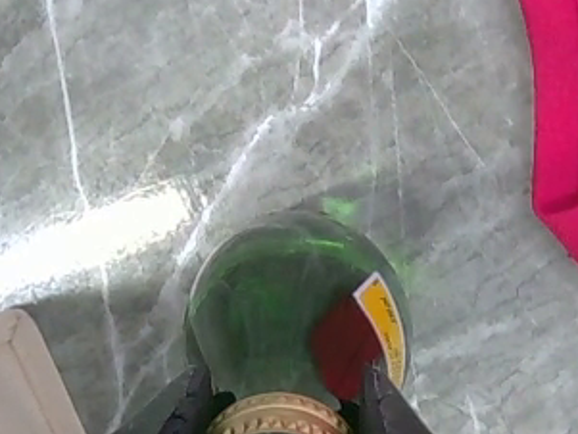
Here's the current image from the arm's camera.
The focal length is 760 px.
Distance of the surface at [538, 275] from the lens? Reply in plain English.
From the viewpoint of this photo, the surface at [538, 275] is 289 mm away.
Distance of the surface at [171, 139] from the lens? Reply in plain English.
From the viewpoint of this photo, the surface at [171, 139] is 296 mm away.
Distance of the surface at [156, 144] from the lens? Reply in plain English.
From the viewpoint of this photo, the surface at [156, 144] is 296 mm away.
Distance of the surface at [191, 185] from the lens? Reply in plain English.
From the viewpoint of this photo, the surface at [191, 185] is 297 mm away.
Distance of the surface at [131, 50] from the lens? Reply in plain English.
From the viewpoint of this photo, the surface at [131, 50] is 294 mm away.
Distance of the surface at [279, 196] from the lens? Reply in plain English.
From the viewpoint of this photo, the surface at [279, 196] is 294 mm away.
